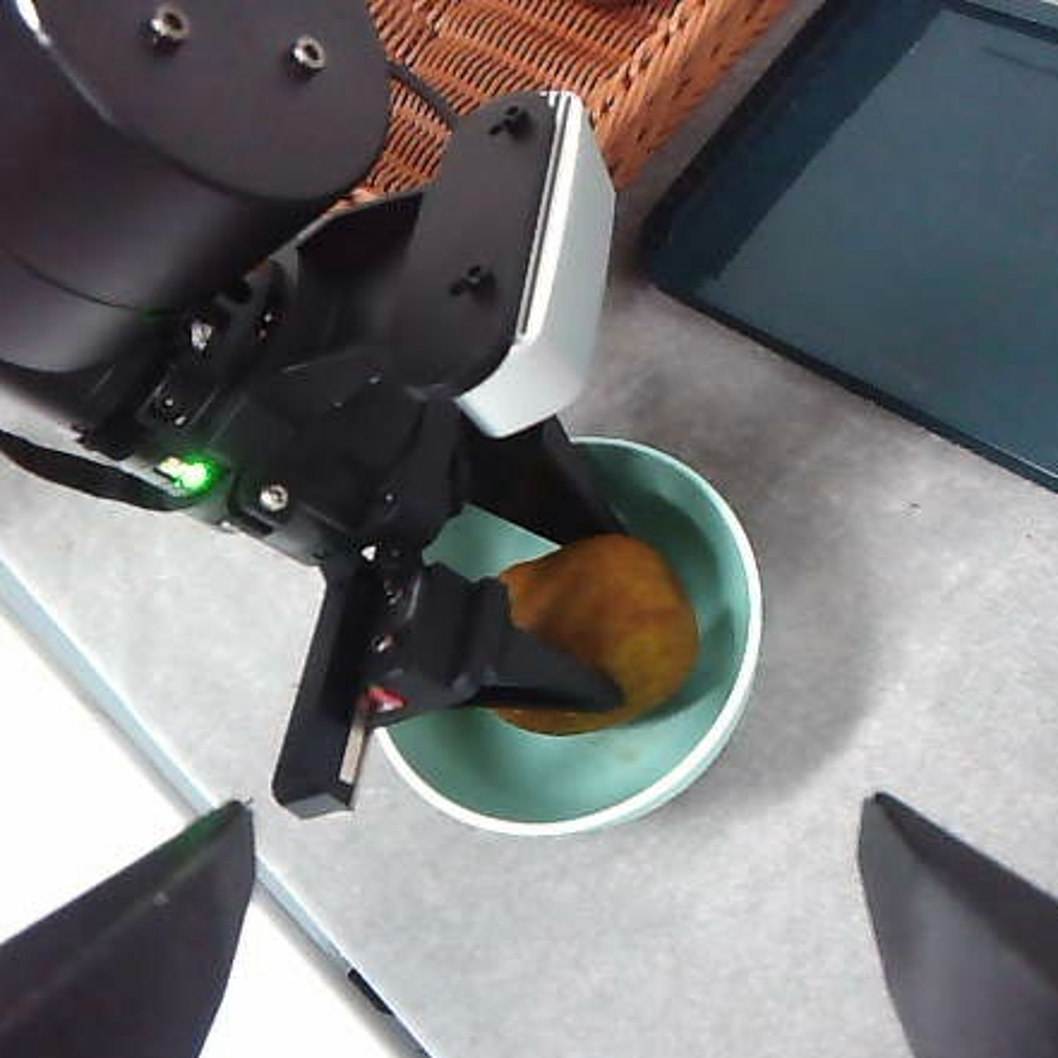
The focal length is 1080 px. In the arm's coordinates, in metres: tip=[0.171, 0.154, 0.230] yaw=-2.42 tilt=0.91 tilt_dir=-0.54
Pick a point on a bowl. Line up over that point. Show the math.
Bowl: pixel (716, 696)
Where the gripper would land: (825, 1015)
Error right in the picture ≈ -0.018 m
Error up in the picture ≈ 0.082 m
Picture right, in the arm's axes = (cos(yaw), sin(yaw)) = (cos(-2.42), sin(-2.42)) = (-0.751, -0.661)
Picture up, in the arm's axes = (-sin(yaw), cos(yaw)) = (0.661, -0.751)
Move = error right · picture right + error up · picture up = -0.018 · (-0.751, -0.661) + 0.082 · (0.661, -0.751) = (0.068, -0.050) m
Goal = tip + move = (0.171, 0.154) + (0.068, -0.050) = (0.239, 0.104) m
Distance to move = √(0.068² + (-0.050)²) = 0.084 m
Lined up to begin with (within 0.02 m)? 0.084 ≥ 0.02, so no
